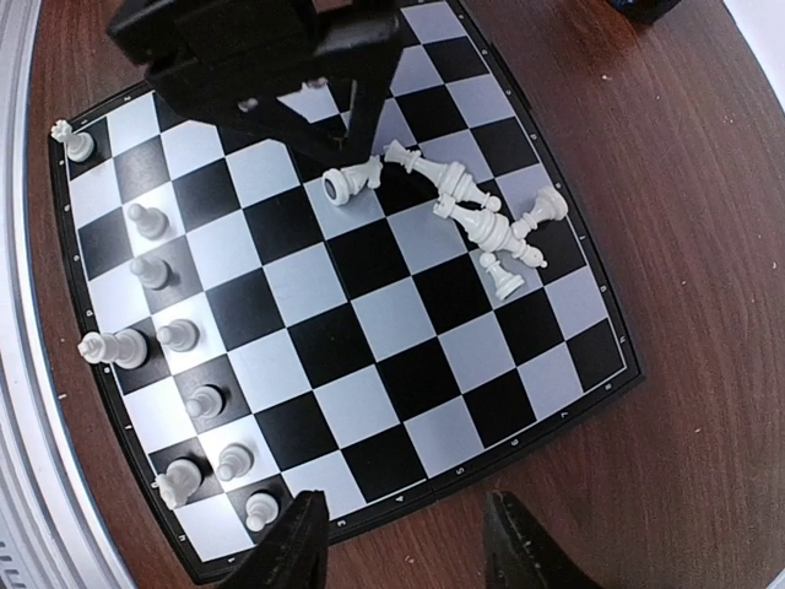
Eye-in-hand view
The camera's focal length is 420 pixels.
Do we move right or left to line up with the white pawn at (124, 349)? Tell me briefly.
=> My answer: left.
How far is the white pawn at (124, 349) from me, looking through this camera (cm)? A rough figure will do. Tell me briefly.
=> 16 centimetres.
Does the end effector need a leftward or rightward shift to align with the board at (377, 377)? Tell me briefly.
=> Going by the photo, left.
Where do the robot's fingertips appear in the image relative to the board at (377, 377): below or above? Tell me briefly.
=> In the image, the robot's fingertips are below the board at (377, 377).
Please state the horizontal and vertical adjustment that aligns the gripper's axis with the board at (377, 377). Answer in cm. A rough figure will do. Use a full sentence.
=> Move the gripper 1 centimetre to the left and 3 centimetres down.
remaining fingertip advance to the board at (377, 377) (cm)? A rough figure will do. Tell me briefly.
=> Approximately 10 centimetres.
